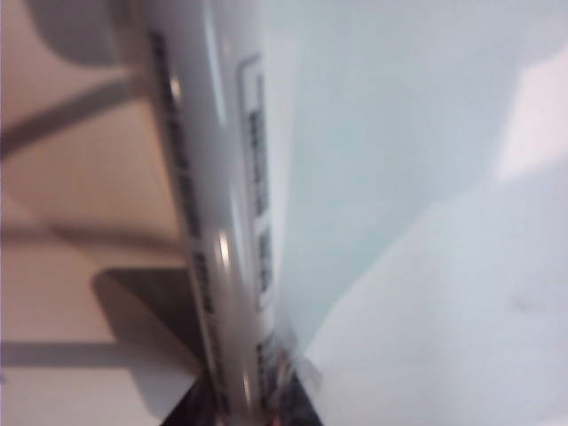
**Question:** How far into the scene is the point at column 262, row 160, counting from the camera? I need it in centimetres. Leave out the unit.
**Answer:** 6.5

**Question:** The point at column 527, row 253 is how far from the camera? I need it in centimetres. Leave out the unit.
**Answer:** 8.4

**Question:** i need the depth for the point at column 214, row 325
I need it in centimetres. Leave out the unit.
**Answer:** 7.9

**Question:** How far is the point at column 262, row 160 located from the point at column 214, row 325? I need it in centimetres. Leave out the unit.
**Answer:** 3.5

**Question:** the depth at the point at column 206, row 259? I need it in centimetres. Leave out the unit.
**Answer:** 7.1

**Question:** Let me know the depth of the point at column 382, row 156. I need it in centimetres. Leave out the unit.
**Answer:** 7.0

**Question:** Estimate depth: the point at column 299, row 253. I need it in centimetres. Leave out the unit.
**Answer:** 8.4

